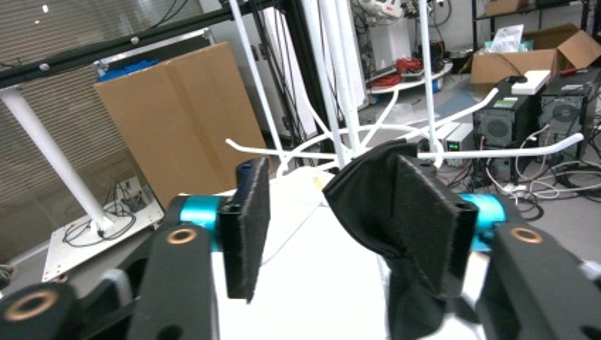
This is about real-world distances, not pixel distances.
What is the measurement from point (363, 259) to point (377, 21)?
2796 millimetres

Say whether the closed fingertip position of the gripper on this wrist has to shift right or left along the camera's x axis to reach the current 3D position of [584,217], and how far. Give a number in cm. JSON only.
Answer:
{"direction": "right", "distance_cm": 104.9}

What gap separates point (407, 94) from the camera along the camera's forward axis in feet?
9.34

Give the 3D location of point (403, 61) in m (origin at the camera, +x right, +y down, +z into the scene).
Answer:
(0.920, -0.965, 2.745)

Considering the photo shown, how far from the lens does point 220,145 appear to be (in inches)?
79.16

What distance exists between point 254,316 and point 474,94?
2.57 meters

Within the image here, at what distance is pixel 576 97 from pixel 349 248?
138.4 centimetres

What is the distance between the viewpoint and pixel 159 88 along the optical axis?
1.71m

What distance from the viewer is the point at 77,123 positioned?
2106mm

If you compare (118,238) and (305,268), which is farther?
(118,238)

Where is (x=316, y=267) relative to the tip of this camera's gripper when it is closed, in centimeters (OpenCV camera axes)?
(1.3, 12.1, 29.0)

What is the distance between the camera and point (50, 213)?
2163 mm

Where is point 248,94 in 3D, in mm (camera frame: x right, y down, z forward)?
(-415, -608, 2486)

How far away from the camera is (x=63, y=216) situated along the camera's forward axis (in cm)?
221.1

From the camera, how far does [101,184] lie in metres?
2.28

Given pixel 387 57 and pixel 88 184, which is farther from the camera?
pixel 387 57

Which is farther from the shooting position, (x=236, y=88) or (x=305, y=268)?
(x=236, y=88)

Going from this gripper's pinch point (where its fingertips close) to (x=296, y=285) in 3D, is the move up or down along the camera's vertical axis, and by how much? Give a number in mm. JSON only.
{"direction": "down", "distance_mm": 139}

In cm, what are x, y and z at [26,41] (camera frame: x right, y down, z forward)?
(-177.2, -82.7, 198.2)

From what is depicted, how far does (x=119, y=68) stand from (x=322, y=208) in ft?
5.69

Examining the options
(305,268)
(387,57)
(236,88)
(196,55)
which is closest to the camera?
(305,268)

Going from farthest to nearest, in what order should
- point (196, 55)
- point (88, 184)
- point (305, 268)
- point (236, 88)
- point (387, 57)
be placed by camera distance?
point (387, 57) → point (88, 184) → point (236, 88) → point (196, 55) → point (305, 268)

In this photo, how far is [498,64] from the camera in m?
2.16

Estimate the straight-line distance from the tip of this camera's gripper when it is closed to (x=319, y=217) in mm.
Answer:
389

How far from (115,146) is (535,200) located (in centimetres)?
256.5

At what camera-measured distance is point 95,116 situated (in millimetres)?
2155

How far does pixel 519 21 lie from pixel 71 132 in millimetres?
3531
